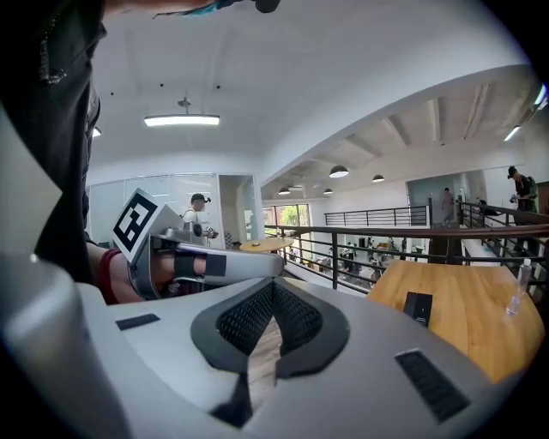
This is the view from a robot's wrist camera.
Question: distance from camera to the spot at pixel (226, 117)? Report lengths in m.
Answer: around 2.42 meters

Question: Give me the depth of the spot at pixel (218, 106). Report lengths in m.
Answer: around 2.07 meters

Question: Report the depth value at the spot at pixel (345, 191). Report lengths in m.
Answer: around 6.88 meters

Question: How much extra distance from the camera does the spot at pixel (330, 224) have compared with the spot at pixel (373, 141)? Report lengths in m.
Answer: around 4.04 meters

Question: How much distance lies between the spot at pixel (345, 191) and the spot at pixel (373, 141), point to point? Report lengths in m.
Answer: around 3.46 meters

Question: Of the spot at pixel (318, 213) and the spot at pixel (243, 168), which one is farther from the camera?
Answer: the spot at pixel (318, 213)

